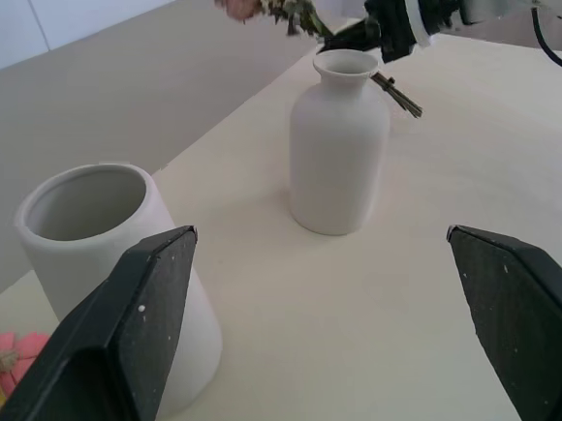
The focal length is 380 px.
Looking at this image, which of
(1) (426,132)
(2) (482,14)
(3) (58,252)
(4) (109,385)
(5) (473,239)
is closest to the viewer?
(4) (109,385)

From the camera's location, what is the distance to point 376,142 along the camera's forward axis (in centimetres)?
28.3

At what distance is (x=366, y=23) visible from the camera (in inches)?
14.58

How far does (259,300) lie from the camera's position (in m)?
0.284

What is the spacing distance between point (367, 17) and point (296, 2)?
0.074m

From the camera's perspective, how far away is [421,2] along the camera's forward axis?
0.344 m

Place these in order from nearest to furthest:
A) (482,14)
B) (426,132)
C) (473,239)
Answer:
1. (473,239)
2. (482,14)
3. (426,132)

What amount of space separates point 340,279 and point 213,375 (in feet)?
0.383

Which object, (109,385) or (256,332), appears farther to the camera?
(256,332)

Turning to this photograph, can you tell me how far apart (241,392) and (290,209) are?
6.38 inches

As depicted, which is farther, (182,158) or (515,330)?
(182,158)

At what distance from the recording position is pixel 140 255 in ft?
0.252

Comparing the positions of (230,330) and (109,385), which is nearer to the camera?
(109,385)

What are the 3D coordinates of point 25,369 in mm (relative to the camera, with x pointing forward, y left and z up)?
(235, 158, -99)

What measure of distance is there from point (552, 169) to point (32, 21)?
0.744 metres

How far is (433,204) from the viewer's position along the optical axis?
0.355 meters

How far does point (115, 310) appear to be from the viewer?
63 millimetres

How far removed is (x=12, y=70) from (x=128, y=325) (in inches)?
27.49

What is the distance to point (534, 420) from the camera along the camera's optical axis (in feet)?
0.222

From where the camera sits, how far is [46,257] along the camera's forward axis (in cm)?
14.4

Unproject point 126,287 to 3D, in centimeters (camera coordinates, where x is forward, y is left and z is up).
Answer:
(6.8, 2.7, -1.4)

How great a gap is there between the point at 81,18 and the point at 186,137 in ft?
1.343

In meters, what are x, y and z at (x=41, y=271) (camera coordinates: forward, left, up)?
(0.151, 0.095, -0.024)
